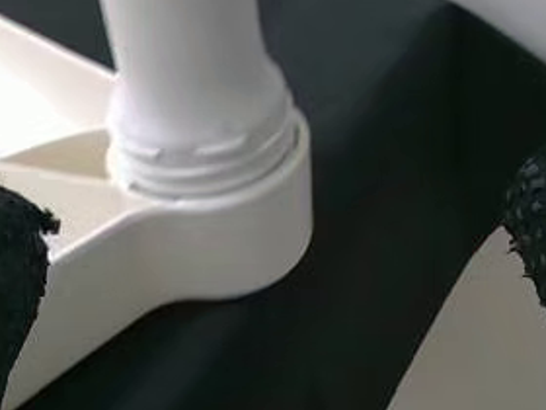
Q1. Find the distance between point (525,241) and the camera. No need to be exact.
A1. Roughly 10 centimeters.

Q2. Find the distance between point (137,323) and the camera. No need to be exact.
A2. Roughly 22 centimeters.

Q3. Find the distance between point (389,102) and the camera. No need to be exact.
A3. Roughly 32 centimeters.

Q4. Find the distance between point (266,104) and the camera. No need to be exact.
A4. Roughly 22 centimeters.

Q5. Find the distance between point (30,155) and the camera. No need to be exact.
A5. Roughly 24 centimeters.

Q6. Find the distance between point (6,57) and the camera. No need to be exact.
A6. Roughly 33 centimeters.

